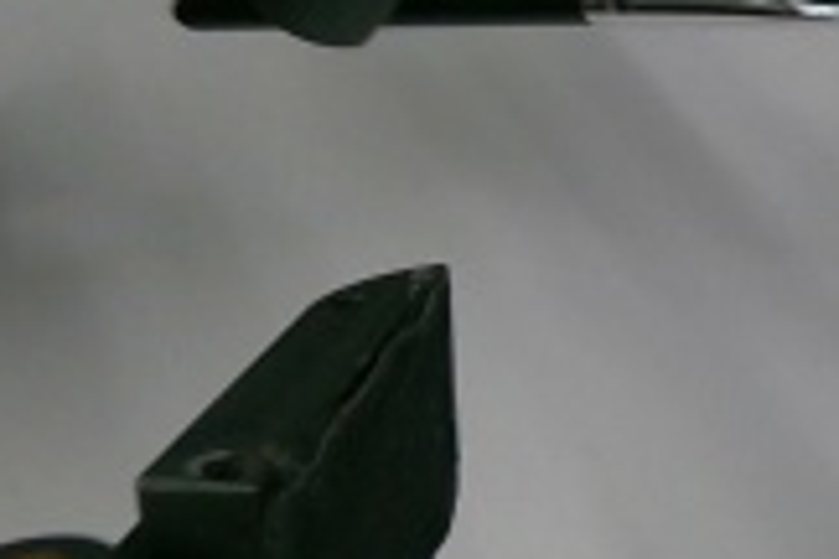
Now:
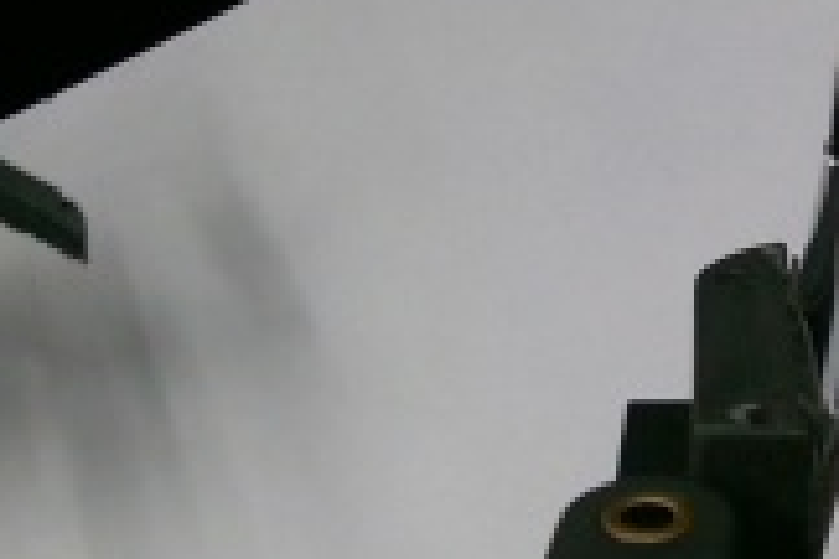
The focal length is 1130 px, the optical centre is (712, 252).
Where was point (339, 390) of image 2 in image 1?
hidden
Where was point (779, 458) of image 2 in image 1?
on the gripper
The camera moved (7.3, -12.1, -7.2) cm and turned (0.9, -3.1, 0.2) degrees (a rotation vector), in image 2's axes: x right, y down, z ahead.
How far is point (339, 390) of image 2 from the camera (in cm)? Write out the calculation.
Match in image 1: hidden, so can't triangulate
Estimated depth ≈ 41.6 cm
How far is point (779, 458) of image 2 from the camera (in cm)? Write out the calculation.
Match in image 1: it moves with the camera, so can't triangulate
Estimated depth ≈ 7.5 cm
